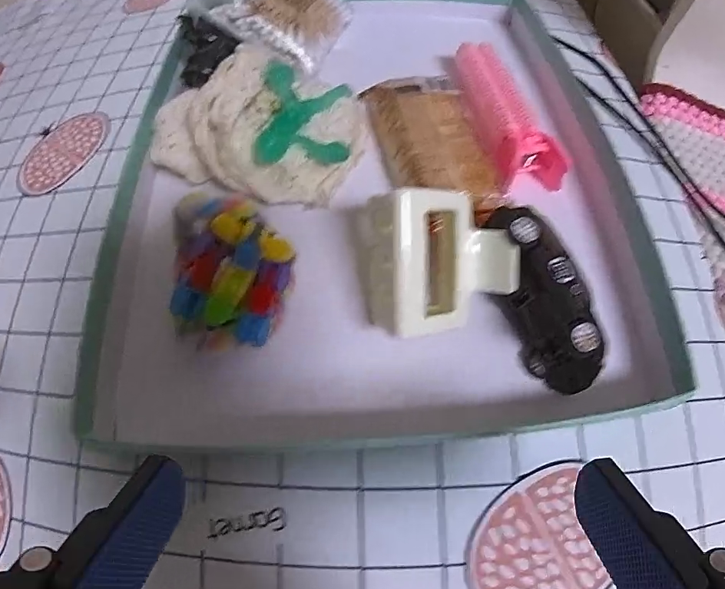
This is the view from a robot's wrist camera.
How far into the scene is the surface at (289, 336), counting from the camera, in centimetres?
Around 18.6 centimetres.
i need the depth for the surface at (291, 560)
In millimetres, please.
Around 147 millimetres.
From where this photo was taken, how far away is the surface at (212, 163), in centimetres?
Around 19.6 centimetres.
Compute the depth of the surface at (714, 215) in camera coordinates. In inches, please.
Around 9.0 inches.
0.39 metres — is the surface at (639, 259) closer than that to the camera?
Yes.
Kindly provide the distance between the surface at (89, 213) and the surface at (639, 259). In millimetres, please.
Around 272 millimetres.
